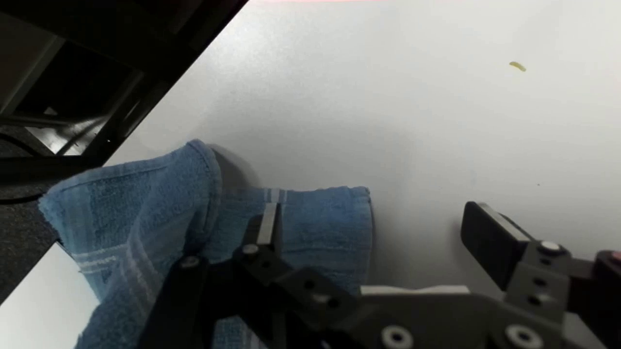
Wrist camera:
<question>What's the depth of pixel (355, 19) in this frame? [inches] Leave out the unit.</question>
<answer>8.2</answer>
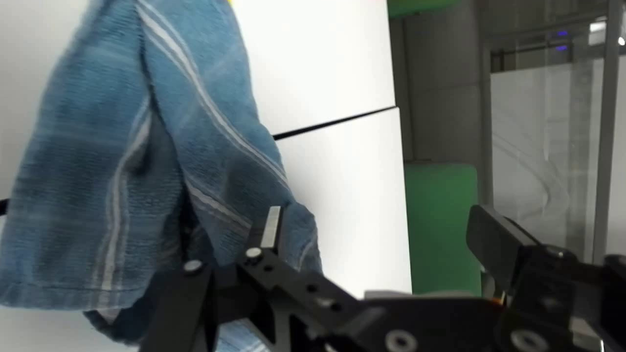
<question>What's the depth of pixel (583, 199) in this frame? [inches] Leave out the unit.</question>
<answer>68.9</answer>
